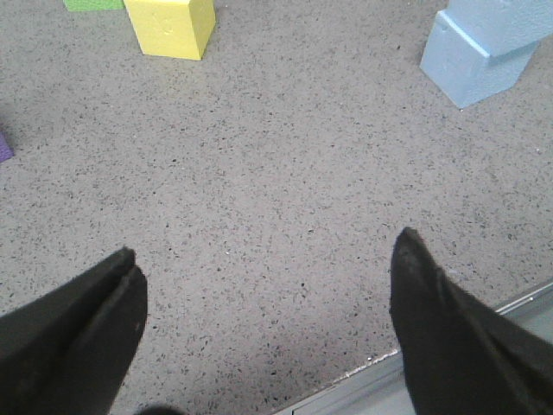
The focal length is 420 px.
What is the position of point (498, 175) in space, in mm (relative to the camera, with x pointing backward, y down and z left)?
(-337, -10, -175)

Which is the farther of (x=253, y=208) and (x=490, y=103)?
(x=490, y=103)

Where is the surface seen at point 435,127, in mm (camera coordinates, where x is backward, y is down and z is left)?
(-363, -52, -135)

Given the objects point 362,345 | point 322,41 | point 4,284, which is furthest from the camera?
point 322,41

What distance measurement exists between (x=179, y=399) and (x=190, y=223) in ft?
0.393

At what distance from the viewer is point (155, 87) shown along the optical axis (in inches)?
15.76

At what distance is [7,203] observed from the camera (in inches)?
13.29

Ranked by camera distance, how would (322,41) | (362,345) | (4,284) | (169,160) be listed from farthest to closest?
(322,41)
(169,160)
(4,284)
(362,345)

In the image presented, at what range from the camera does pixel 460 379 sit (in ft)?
0.261

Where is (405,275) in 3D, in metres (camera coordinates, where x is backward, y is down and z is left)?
(-0.106, 0.022, -0.032)

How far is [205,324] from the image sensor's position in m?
0.282

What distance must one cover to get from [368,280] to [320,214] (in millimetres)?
60

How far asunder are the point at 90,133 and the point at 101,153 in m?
0.026

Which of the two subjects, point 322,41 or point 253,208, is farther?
point 322,41

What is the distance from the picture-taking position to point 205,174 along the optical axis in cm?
34.7

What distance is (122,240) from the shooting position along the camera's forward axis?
31.7cm

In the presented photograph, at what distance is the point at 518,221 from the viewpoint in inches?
12.42

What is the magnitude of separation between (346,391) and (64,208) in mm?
246

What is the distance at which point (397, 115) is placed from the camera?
14.66 inches

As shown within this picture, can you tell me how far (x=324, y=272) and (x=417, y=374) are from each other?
0.205 meters

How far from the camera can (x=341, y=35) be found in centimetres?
43.1

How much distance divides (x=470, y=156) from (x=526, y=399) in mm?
312
